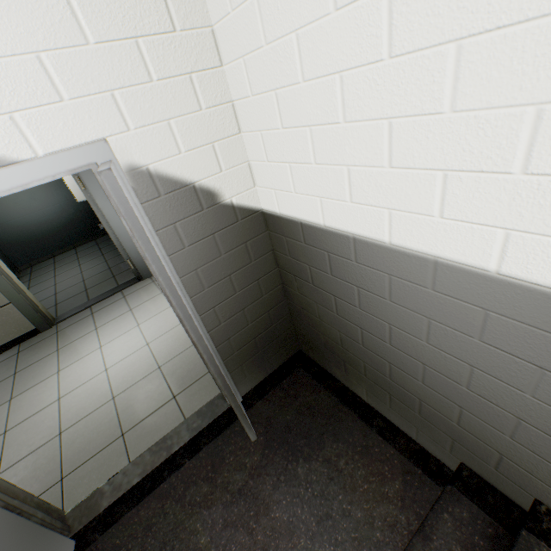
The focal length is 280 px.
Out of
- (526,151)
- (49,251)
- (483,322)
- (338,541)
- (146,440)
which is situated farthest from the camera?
(49,251)

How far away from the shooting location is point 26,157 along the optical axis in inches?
45.9

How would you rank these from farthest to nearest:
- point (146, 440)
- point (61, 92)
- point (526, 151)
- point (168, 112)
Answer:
point (146, 440) > point (168, 112) > point (61, 92) > point (526, 151)

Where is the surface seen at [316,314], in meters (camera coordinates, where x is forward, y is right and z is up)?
(2.12, 0.32, -0.30)

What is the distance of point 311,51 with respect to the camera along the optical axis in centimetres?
105

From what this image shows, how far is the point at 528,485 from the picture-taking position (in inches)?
51.2

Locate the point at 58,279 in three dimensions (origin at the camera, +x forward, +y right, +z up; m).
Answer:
(5.73, -4.50, -0.08)

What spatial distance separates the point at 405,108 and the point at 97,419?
3.37 m

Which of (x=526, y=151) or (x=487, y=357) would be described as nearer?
(x=526, y=151)

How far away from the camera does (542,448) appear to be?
3.72 feet

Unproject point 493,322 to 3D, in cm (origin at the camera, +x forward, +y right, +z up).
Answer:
(103, 81, -17)

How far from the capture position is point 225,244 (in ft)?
6.17

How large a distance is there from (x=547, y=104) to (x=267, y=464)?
2.33 metres

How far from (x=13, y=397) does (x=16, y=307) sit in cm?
135

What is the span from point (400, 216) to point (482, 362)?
27.8 inches

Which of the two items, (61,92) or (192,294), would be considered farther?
(192,294)

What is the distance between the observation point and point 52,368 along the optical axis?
11.2 feet

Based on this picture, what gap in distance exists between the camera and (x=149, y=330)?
362cm

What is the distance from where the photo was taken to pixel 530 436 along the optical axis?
1.15 m

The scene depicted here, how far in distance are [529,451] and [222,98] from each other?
7.48ft

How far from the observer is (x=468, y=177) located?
85 centimetres

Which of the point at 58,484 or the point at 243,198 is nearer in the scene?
the point at 243,198

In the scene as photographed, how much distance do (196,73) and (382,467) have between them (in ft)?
8.56
